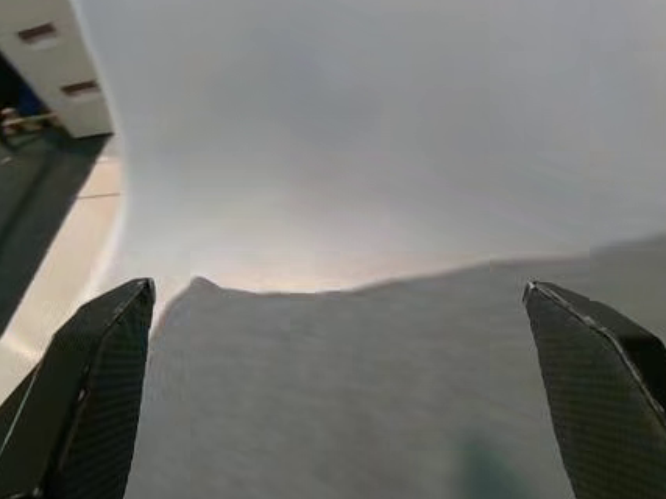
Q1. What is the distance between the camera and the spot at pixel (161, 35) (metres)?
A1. 0.36 metres.

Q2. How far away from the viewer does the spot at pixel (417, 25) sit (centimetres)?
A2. 30 centimetres.

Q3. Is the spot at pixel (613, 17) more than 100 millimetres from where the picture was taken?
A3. Yes.

